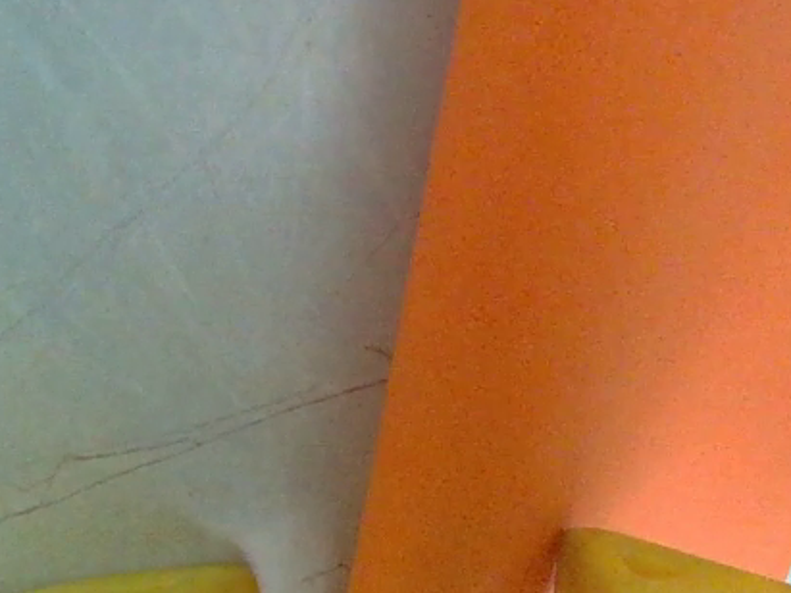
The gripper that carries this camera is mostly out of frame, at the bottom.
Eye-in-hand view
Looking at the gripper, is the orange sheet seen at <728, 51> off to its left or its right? From what I can see, right.
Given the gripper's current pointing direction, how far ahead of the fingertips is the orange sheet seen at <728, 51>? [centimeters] That'd be 0.7cm.
